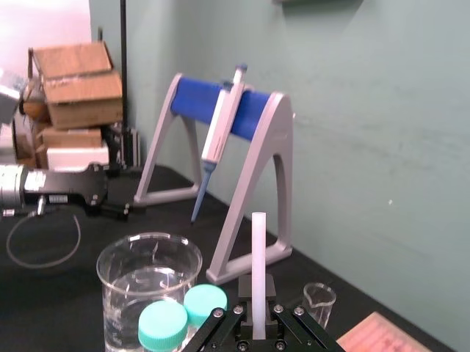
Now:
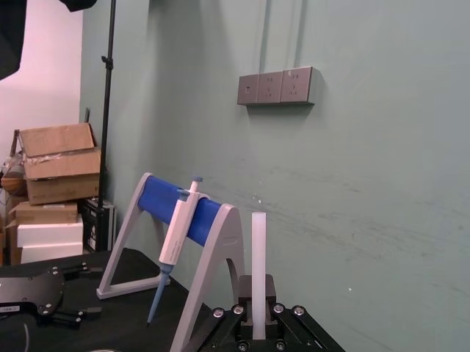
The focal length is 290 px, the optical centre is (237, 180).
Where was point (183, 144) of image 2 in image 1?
[208, 58]
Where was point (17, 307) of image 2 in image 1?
[66, 197]
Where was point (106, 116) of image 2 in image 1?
[123, 26]
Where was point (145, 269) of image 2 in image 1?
[178, 182]
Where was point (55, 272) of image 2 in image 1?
[96, 168]
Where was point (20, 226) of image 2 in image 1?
[48, 150]
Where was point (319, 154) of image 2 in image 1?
[368, 55]
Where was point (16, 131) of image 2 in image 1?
[30, 51]
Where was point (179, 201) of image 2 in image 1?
[222, 91]
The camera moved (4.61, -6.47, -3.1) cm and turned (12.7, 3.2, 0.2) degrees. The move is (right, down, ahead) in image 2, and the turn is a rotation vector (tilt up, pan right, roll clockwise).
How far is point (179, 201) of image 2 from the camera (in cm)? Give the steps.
In image 1: (222, 91)
Lens distortion: small
Without the rotation = (222, 91) rotated by (-12.7, -3.2, -0.2) degrees = (206, 158)
Parallax in y = 158 − 201 = -43 px
Pixels from centre = 158 − 180 = -22 px
Depth = (focal length × move down − pixels from centre × move ahead) ÷ parallax = (290 × (-6.47) − (-22) × (-3.1)) ÷ (-43) = (-1876.3 − 68.2) ÷ (-43) = -1944.5 ÷ (-43) = 45.2 cm
